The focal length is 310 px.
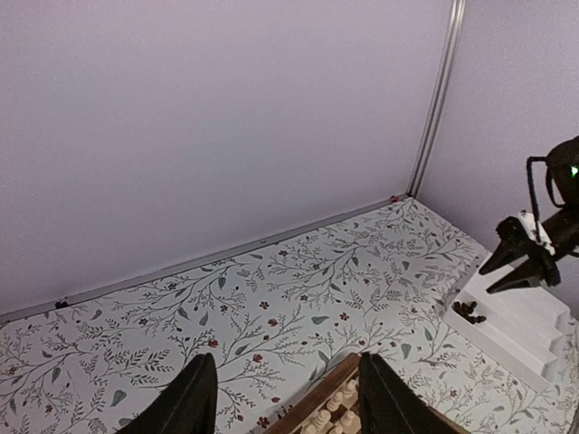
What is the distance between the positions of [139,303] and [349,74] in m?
0.603

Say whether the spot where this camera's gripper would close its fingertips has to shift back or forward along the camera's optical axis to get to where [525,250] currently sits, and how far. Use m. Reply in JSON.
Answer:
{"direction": "forward", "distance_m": 0.167}

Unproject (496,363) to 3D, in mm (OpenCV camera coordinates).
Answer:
(382, 277, 427)

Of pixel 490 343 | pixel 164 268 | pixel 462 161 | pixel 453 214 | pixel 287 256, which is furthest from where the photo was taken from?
pixel 453 214

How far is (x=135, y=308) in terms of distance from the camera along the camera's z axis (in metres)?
0.479

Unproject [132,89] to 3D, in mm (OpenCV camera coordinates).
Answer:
(-225, -180, 387)

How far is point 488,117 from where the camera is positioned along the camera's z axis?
26.84 inches

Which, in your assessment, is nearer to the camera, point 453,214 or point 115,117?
point 115,117

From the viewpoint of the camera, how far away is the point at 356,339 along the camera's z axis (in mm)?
478

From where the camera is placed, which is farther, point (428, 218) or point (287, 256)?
point (428, 218)

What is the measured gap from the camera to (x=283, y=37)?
0.472m

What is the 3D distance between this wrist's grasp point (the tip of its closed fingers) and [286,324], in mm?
425

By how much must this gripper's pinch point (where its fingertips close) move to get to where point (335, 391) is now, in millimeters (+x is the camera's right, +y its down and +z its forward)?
(66, 195, 281)

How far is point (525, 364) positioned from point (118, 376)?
2.198 feet

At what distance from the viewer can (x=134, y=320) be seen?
1.505 feet

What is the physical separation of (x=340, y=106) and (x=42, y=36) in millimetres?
559

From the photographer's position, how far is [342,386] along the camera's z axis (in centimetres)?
38.0

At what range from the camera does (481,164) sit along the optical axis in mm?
735

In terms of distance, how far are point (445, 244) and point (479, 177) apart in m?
0.227

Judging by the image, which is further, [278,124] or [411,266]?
[411,266]

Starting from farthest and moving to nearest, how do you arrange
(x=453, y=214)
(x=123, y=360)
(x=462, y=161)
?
(x=453, y=214)
(x=462, y=161)
(x=123, y=360)

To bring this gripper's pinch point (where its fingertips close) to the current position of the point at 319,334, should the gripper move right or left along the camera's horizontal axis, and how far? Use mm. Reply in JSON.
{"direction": "right", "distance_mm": 54}

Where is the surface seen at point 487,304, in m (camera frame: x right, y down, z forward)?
(0.430, 0.197, 0.547)

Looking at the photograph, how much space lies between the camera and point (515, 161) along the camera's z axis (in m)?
0.646

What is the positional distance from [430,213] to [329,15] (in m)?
0.610

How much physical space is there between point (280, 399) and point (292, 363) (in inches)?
2.57

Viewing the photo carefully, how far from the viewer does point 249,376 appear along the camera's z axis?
1.337ft
